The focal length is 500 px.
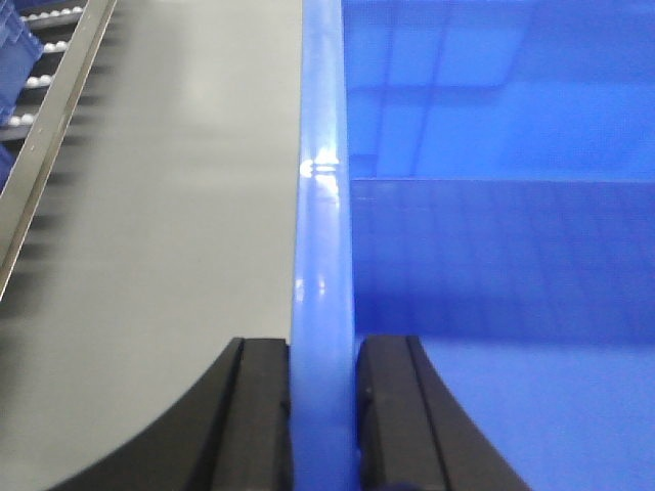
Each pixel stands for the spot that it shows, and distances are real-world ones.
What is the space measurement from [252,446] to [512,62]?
257mm

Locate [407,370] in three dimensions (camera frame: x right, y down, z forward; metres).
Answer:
(0.017, 0.028, 0.098)

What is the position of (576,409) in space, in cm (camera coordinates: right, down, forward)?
(13.4, 9.6, 26.5)

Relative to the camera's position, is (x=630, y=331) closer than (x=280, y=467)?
No

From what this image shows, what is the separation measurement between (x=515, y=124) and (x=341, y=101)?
20.2 cm

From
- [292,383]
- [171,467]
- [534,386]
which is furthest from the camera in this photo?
[534,386]

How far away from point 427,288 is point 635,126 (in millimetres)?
170

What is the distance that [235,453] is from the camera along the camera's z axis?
0.253 feet

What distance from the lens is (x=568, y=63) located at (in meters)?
0.275

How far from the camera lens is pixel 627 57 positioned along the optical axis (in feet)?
0.893

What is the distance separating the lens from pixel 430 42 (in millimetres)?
263

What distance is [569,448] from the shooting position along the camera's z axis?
10.47 inches

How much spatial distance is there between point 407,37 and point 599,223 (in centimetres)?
17.4

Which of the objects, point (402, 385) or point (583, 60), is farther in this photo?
point (583, 60)

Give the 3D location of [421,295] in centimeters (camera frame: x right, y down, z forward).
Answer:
(5.7, 3.9, 28.1)

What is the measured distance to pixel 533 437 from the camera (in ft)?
0.885

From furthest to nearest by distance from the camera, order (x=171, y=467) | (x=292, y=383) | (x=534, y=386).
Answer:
(x=534, y=386) > (x=292, y=383) > (x=171, y=467)

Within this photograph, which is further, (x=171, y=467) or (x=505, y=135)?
(x=505, y=135)

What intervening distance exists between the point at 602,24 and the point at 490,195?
111 mm

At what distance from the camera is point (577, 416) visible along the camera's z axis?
265mm

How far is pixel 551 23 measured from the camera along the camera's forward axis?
0.843ft

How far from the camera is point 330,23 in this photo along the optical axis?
0.173 metres
